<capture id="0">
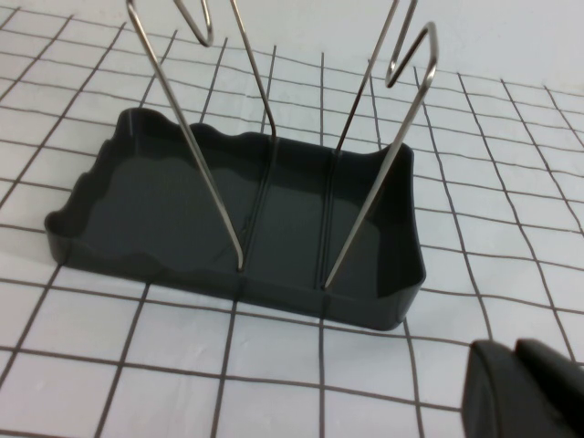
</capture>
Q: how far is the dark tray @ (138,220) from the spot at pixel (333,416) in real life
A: 17.3 cm
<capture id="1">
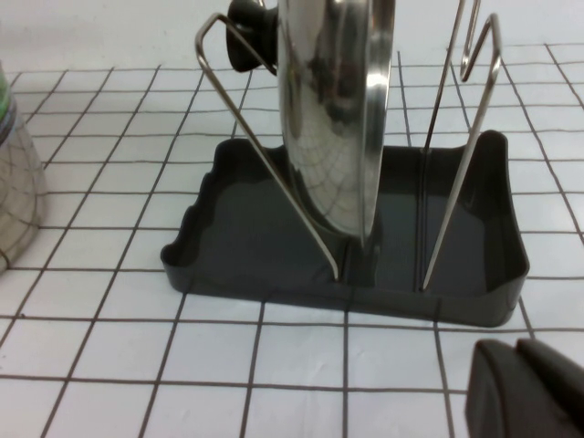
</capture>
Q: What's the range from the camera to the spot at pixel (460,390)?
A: 29.2 cm
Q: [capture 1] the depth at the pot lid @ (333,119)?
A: 23.4 cm
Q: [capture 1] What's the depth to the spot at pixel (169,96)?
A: 53.9 cm
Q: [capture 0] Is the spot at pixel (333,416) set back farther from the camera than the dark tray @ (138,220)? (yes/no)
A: No
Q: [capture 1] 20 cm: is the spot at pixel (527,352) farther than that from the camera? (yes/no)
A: No
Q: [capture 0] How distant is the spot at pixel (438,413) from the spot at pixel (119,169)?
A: 25.8 cm
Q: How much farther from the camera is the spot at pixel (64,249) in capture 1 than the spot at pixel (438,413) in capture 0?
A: 9.3 cm
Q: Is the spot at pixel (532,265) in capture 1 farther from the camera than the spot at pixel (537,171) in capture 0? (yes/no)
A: No
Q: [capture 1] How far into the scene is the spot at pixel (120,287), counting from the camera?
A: 35.7 cm
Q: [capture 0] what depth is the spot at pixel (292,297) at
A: 31.5 cm
